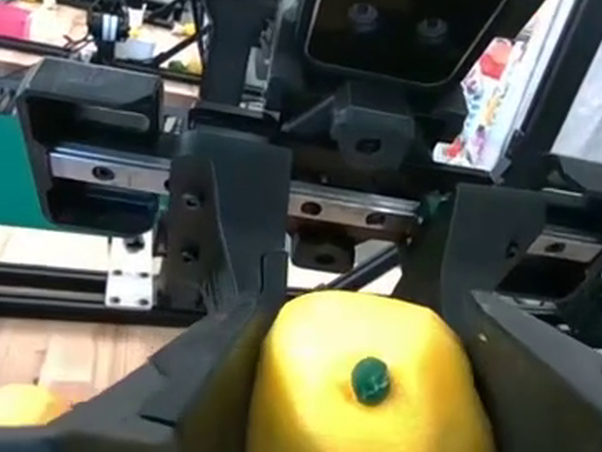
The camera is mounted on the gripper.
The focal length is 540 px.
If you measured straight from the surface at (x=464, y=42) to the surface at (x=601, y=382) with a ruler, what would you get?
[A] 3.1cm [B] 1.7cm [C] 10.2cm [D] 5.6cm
C
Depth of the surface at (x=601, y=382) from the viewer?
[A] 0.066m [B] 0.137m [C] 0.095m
A
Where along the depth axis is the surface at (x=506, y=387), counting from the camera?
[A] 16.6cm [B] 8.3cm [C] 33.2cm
B
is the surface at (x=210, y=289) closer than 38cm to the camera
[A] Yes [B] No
A
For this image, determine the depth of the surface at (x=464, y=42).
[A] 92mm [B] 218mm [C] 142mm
C
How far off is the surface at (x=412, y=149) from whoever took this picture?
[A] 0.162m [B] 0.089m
A
